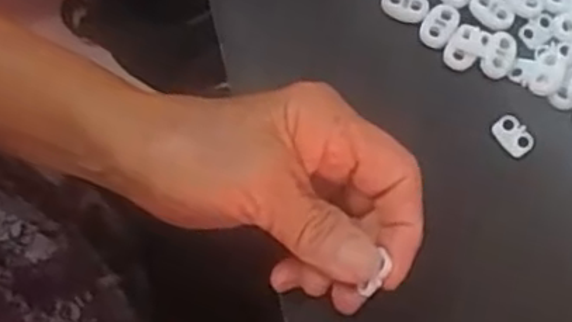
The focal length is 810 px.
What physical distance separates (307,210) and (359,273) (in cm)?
3.1

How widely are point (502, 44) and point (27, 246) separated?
0.835 ft

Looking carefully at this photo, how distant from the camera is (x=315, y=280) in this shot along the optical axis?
1.048 ft

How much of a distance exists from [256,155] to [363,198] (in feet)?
0.166

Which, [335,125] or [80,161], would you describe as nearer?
[335,125]

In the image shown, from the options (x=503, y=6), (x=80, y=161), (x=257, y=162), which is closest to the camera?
(x=257, y=162)

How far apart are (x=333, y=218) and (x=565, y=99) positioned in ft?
0.429

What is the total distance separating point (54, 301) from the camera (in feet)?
1.347

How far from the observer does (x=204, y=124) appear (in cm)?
30.0

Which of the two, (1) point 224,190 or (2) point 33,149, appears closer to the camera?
(1) point 224,190

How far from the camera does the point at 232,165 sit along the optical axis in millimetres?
295

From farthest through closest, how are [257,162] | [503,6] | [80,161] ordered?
[503,6], [80,161], [257,162]

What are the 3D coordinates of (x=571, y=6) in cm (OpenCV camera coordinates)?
(13.5, -7.3, 37.4)

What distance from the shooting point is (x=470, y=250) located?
1.298 feet

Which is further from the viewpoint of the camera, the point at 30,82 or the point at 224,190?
the point at 30,82

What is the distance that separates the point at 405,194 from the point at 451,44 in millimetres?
95

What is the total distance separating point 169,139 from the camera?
0.996 feet

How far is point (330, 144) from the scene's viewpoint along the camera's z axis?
299 mm

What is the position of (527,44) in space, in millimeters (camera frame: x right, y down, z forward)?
(114, -55, 374)

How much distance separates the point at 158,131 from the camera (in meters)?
0.307

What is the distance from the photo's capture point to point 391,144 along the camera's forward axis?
30.4cm

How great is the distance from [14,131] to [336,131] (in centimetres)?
14.4

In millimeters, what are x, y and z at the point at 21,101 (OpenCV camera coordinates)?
(-109, -24, 340)
